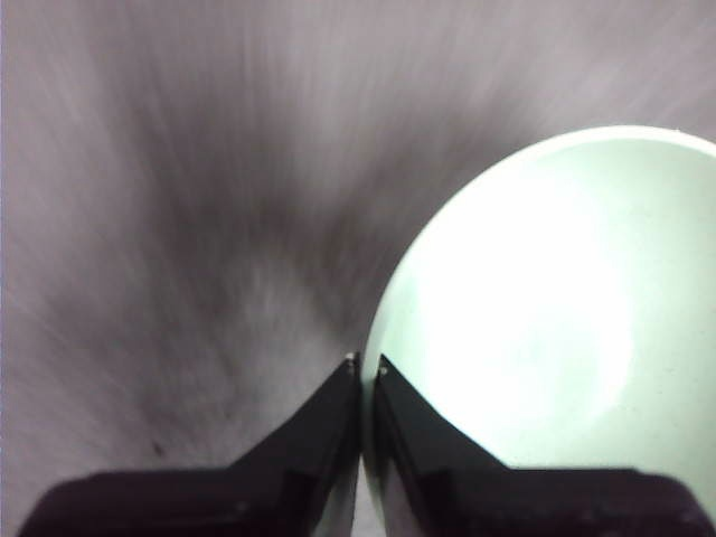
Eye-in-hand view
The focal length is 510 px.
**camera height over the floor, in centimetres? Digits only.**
23.0

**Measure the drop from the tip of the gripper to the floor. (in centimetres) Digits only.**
9.7

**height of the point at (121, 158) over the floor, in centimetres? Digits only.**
0.0

